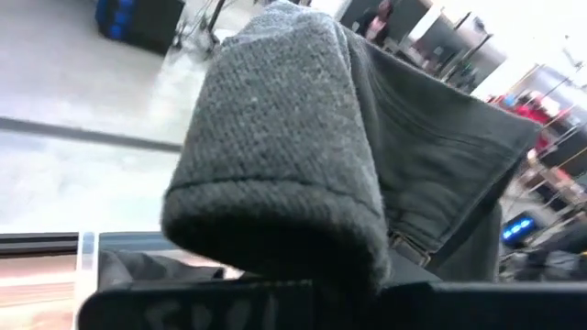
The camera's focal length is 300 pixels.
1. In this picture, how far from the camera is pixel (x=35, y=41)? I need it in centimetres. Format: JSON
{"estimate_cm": 172.0}
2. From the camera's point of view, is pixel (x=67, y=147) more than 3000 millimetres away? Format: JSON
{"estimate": false}
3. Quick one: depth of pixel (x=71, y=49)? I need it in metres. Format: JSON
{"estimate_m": 1.841}
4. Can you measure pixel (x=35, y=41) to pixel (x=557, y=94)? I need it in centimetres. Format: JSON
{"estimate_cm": 555.2}
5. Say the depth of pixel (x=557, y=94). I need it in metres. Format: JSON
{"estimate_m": 3.982}
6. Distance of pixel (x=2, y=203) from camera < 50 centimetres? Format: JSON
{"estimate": false}
